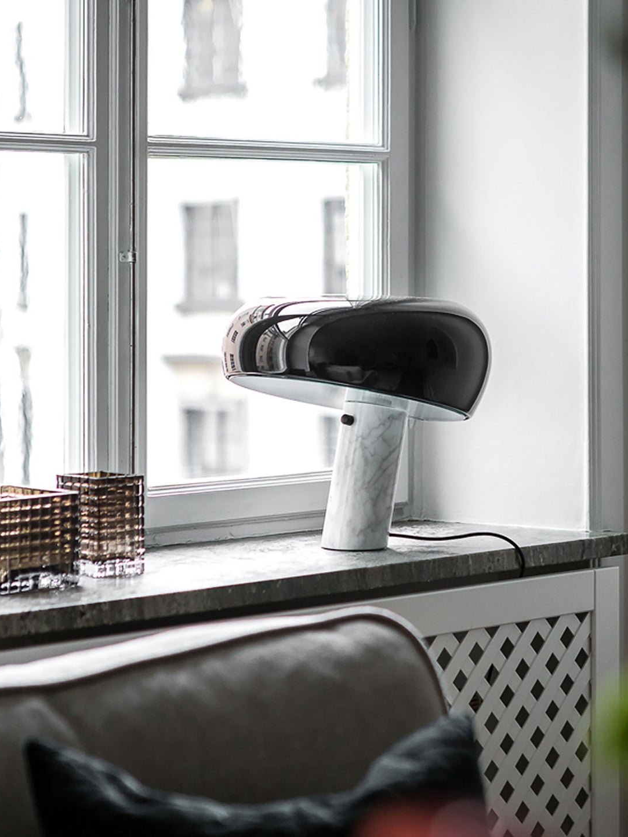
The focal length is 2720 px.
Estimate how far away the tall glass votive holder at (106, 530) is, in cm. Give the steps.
Opposite edges: (100, 470), (100, 577)
Real span ~ 15.5 cm
Span in pixels = 577 - 470 = 107 px
Distance = focal length * real span / span in pixels = 2720 * 15.5 / 107 = 394.0 cm
